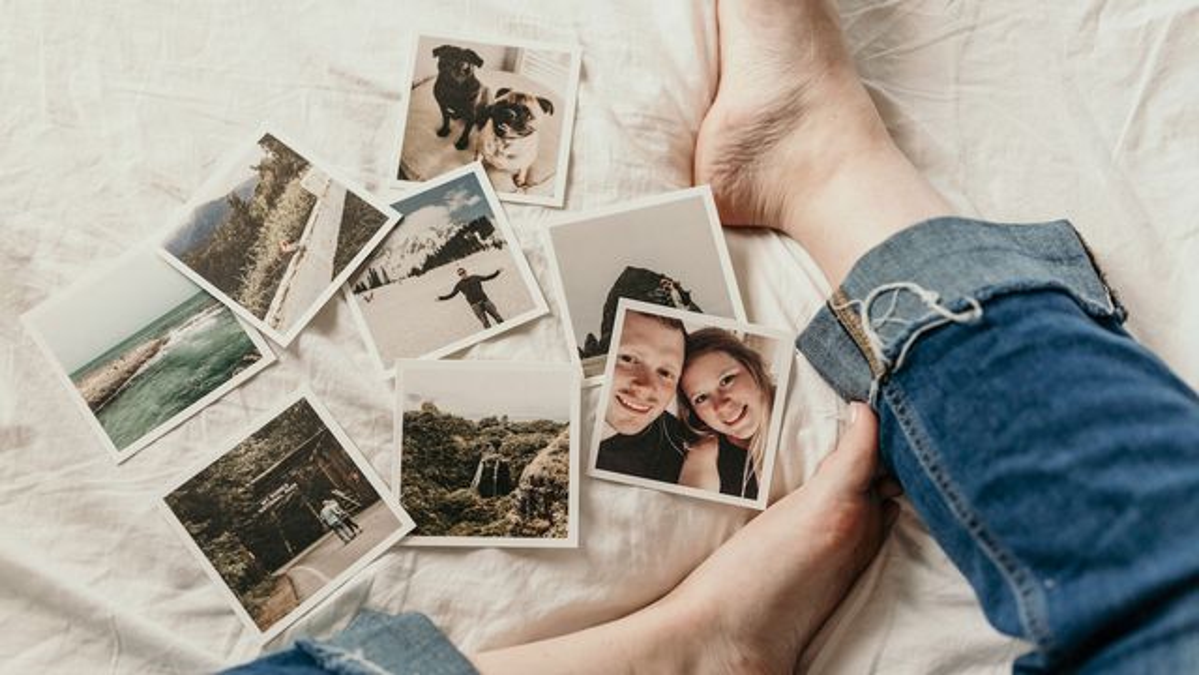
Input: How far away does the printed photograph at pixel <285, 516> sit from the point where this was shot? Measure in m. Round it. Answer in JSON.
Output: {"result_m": 0.75}
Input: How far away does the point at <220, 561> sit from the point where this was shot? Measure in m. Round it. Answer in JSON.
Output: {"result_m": 0.73}
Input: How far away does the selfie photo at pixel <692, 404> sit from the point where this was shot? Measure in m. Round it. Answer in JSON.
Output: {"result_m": 0.77}
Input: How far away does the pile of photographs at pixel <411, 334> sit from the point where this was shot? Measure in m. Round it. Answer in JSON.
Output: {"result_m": 0.77}
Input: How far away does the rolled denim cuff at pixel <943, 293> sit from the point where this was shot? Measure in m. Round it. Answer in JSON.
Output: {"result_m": 0.69}
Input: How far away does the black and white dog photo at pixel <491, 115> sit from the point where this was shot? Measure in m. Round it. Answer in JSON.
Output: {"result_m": 0.81}
